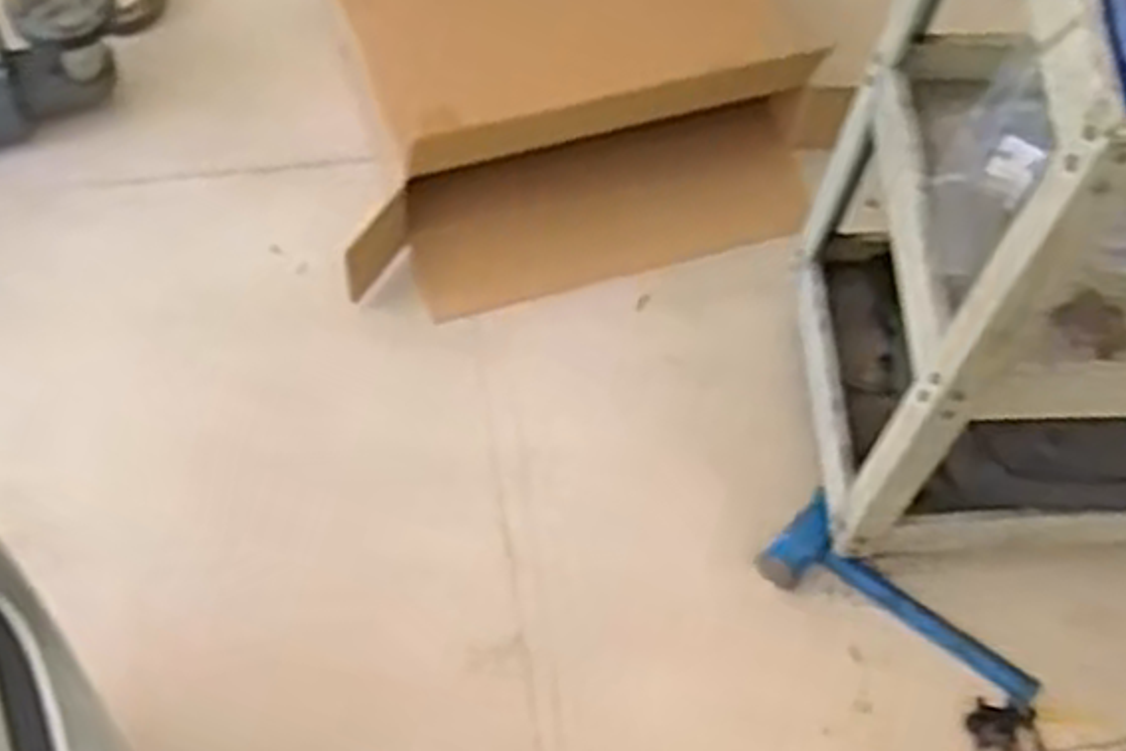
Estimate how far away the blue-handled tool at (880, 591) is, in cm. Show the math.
Opposite edges: (797, 512), (1024, 708)
True span across the view ≈ 30.4 cm
Apparent span = √((1024 - 797)² + (708 - 512)²) = 300 px
Focal length ≈ 1440 px
Depth = focal length × true span / apparent span = 1440 × 30.4 / 300 = 145.9 cm
